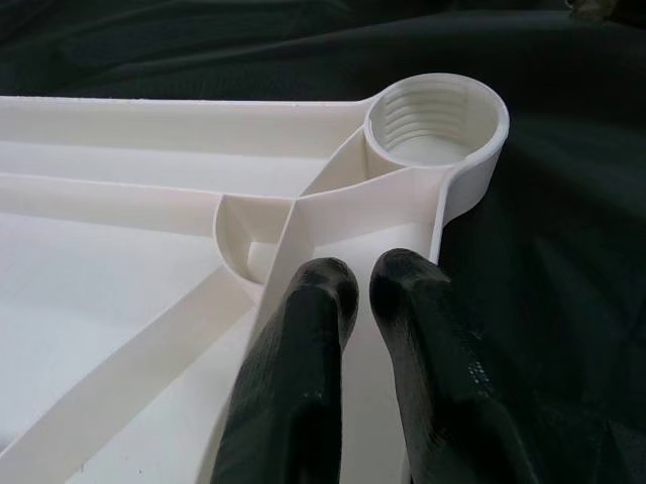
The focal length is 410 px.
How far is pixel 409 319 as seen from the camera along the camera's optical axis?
70 millimetres

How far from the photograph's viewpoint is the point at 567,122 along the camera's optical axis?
181 millimetres

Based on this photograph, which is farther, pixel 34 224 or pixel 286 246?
pixel 34 224

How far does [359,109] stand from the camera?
16.3 centimetres

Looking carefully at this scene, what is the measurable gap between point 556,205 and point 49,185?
22.4 cm

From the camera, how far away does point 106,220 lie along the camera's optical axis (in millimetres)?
188

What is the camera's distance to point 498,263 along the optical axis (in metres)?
0.15

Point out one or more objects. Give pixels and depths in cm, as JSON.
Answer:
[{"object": "threaded socket", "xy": [436, 125], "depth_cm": 16.2}]

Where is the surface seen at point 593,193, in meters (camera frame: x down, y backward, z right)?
(-0.019, -0.157, 0.104)

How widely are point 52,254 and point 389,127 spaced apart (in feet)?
0.54

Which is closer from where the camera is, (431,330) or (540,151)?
(431,330)

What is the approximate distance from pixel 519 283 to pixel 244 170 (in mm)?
130

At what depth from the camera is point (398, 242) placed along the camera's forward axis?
0.488ft

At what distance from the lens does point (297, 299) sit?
74 millimetres

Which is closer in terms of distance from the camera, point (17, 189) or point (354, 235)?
point (354, 235)

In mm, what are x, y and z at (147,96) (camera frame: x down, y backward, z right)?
(-93, -256, -116)

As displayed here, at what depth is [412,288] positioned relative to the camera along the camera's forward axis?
74 mm

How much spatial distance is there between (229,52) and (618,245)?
0.817 ft
